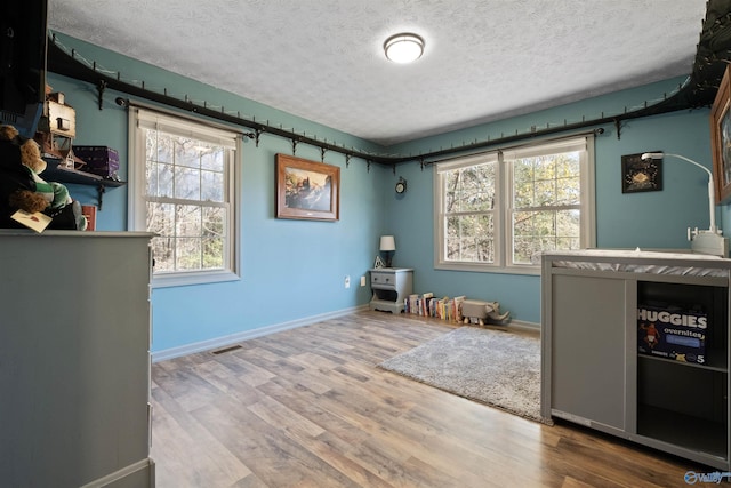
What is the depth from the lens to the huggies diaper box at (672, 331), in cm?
151.4
